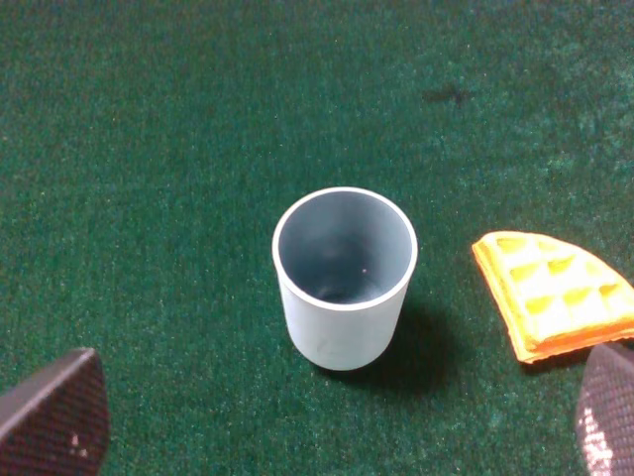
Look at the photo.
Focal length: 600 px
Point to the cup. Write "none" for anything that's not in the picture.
(x=344, y=277)
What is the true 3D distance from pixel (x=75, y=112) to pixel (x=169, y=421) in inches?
approximately 10.5 in
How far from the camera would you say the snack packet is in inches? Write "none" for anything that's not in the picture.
none
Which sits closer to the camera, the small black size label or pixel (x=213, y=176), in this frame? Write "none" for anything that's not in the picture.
none
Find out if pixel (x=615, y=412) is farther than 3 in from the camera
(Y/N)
Y
